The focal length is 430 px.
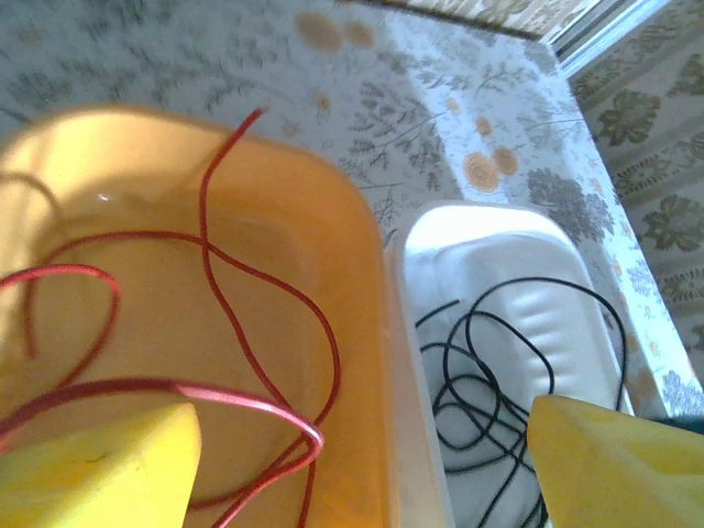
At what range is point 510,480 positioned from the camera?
280 millimetres

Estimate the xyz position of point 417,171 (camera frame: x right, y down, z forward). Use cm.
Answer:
(5.0, -7.5, 34.5)

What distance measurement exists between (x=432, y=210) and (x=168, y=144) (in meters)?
0.141

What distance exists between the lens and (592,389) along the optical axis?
0.948ft

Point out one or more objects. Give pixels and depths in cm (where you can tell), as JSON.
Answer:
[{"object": "white bin", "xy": [473, 235], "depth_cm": 30.7}, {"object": "red cable", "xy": [210, 276]}, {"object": "black cable", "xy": [484, 385]}, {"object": "orange bin", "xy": [133, 177], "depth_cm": 21.0}]

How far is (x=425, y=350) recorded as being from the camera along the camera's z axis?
0.941 feet

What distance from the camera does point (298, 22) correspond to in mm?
335

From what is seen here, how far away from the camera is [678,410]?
1.346 ft

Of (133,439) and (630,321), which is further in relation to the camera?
(630,321)

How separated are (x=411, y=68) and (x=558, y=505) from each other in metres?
0.374

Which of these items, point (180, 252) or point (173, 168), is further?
point (180, 252)

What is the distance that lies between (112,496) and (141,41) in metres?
0.285

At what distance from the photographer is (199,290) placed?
23.1 cm

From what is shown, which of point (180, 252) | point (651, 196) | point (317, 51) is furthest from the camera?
point (651, 196)

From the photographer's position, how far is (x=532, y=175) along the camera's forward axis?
419 mm

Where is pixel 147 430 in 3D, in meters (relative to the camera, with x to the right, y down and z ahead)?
(-0.038, 0.030, 0.078)

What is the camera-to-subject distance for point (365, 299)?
0.702ft

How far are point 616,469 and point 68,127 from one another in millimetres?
203
